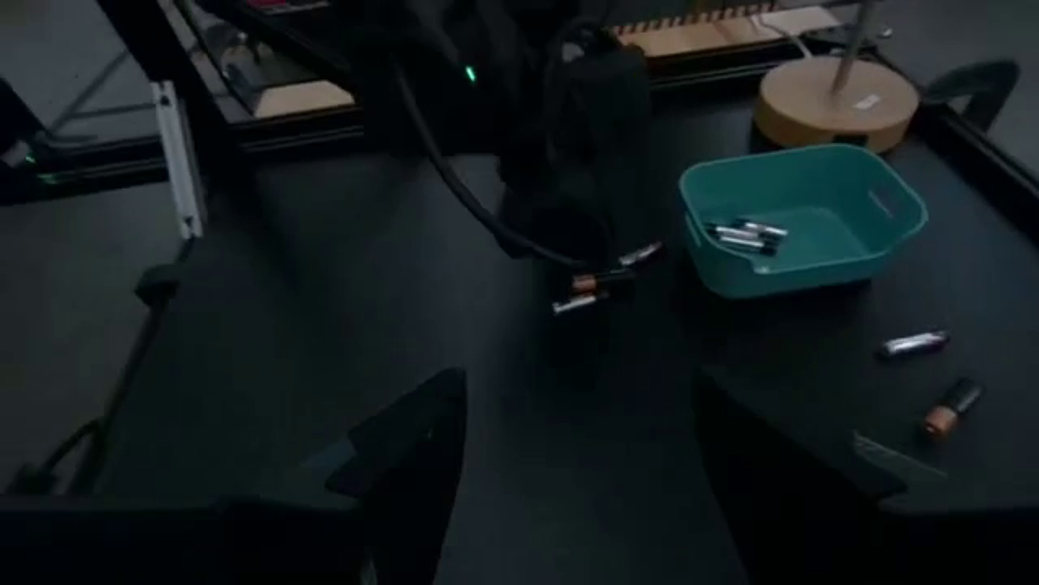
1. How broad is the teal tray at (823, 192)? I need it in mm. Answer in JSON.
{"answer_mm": 161}
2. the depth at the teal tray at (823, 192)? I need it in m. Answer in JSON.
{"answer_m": 0.439}
